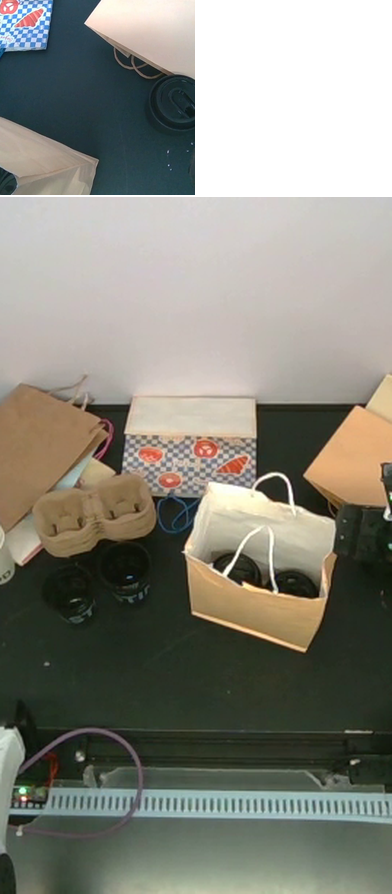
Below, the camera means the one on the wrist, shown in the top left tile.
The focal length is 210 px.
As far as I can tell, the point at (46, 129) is 38.9 cm from the camera.
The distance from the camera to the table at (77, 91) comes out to 40.6 cm.
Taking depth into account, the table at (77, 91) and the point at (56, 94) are 4.1 cm apart.
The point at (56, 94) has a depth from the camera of 40.8 cm.
